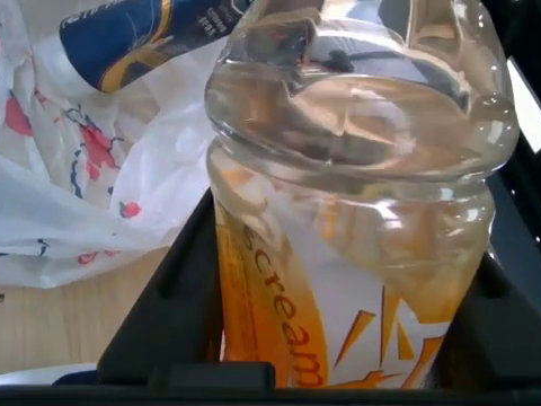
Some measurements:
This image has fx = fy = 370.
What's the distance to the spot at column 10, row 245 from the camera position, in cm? approximately 17.1 cm
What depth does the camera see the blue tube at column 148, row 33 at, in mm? approximately 259 mm
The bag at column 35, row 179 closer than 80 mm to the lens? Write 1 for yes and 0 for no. 0
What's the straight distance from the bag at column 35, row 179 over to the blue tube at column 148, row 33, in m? approximately 0.135 m
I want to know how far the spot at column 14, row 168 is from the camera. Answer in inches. approximately 6.8 in
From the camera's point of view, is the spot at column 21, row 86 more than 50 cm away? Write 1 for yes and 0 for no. 0
